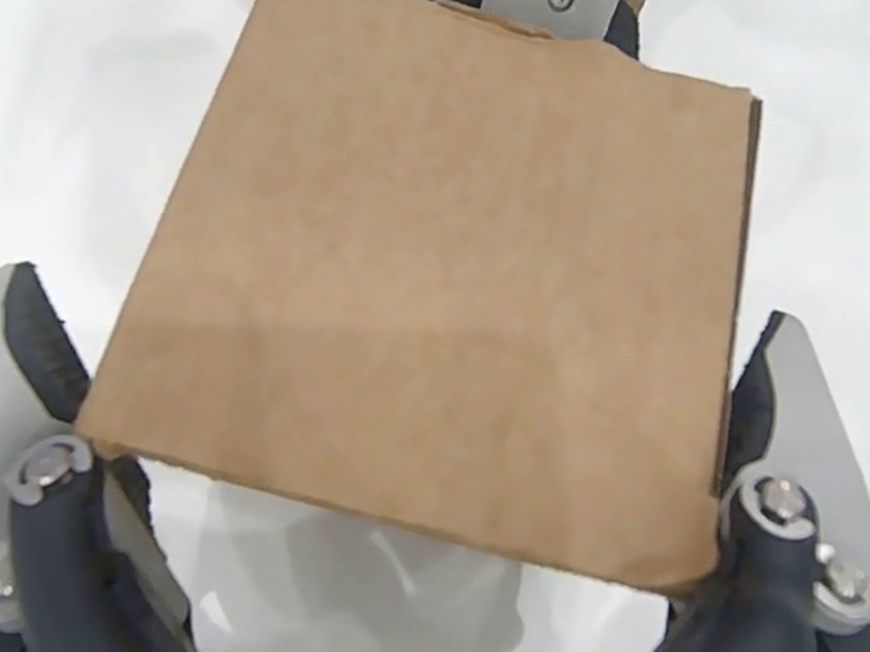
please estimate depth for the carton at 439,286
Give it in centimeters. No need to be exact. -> 9
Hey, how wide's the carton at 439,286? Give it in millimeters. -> 85
